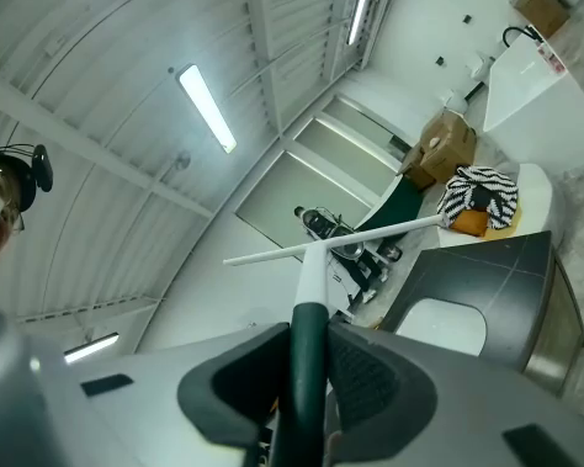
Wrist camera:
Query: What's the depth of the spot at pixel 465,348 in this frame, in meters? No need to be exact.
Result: 0.25 meters
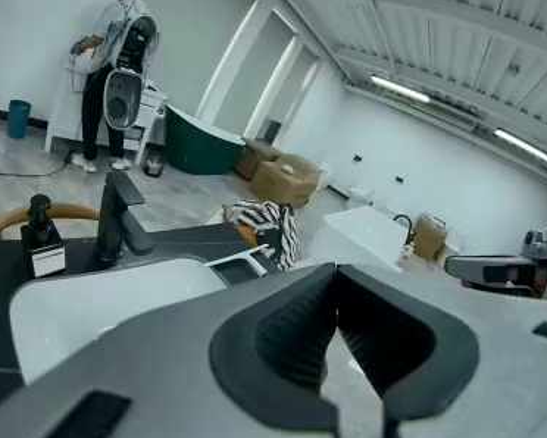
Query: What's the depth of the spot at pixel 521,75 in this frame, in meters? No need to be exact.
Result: 1.10 meters
